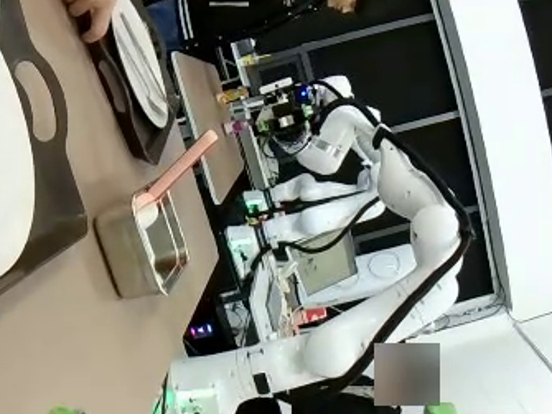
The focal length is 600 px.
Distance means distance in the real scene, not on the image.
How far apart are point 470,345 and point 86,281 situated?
14.611ft

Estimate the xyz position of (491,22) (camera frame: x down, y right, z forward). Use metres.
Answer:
(-1.464, 1.695, 4.369)

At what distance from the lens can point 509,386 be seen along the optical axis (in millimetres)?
3811

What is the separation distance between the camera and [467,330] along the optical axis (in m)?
4.85

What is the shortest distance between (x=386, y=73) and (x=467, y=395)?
8.495 feet

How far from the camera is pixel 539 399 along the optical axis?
352.7 cm

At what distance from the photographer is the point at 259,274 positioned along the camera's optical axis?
2512 millimetres

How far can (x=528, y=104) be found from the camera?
449.7 cm

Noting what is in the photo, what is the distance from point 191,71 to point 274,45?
246.4 cm

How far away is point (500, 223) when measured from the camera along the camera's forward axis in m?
4.72

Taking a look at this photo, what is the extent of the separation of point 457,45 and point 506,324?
7.536 feet

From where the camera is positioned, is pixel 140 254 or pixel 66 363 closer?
pixel 66 363

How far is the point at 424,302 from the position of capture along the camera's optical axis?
46.13 inches

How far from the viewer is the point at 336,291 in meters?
4.45

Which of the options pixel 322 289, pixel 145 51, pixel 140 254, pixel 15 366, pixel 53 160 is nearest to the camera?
pixel 15 366

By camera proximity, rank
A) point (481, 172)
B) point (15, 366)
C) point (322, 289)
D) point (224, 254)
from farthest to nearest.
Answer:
point (481, 172) → point (322, 289) → point (224, 254) → point (15, 366)

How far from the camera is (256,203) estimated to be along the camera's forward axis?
3007mm

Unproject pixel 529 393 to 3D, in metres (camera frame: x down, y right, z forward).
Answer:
(1.213, 1.713, 3.634)

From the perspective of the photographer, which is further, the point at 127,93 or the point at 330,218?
the point at 330,218

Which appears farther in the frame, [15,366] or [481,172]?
[481,172]

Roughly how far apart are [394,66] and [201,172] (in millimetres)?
3067

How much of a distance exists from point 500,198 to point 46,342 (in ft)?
15.30

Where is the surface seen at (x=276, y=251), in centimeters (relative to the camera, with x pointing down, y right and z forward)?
(21.3, 0.1, 288.3)
